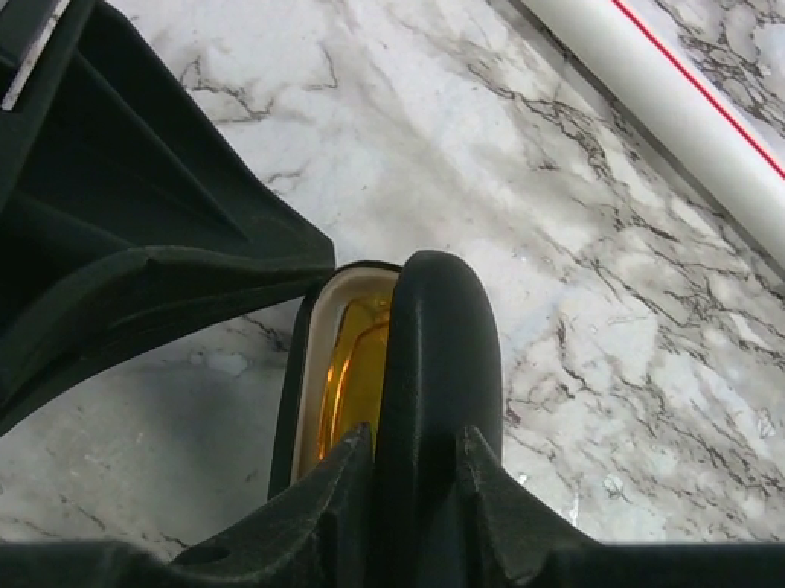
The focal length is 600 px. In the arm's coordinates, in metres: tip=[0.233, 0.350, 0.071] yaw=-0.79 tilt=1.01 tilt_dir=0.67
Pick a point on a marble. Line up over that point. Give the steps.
Marble: at (686, 404)
Where the gripper would land: (418, 441)
Offset right in the picture: about 0.111 m
Offset up in the picture: about 0.013 m
Picture right, in the arm's axes = (cos(yaw), sin(yaw)) = (cos(-0.79), sin(-0.79)) = (0.704, -0.710)
Picture up, in the arm's axes = (-sin(yaw), cos(yaw)) = (0.710, 0.704)
Move = offset right * picture right + offset up * picture up = 0.111 * (0.704, -0.710) + 0.013 * (0.710, 0.704) = (0.087, -0.070) m
Target = tip + move = (0.233, 0.350) + (0.087, -0.070) = (0.320, 0.280) m
Length of the move = sqrt(0.087^2 + (-0.070)^2) = 0.112 m
Already lined up (within 0.02 m)? 0.112 >= 0.02, so no
